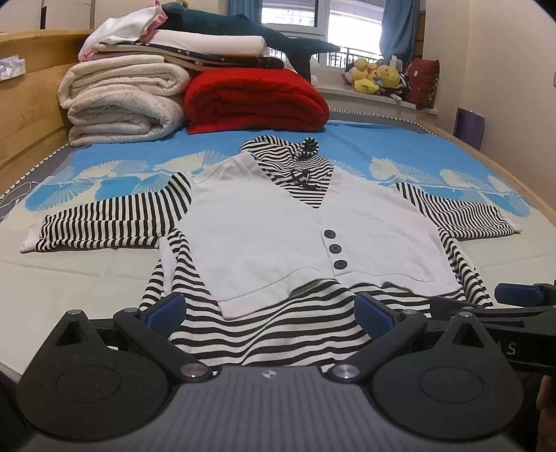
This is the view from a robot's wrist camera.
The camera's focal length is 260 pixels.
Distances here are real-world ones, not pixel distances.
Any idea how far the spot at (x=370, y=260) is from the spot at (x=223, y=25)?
roughly 44.3 in

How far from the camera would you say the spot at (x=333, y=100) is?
roughly 54.3 in

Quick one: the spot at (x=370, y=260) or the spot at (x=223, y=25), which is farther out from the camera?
the spot at (x=223, y=25)

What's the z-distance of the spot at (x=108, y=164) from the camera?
roughly 27.0 in

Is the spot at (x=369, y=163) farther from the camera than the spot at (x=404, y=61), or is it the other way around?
the spot at (x=404, y=61)

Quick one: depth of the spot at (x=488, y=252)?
roughly 16.5 in

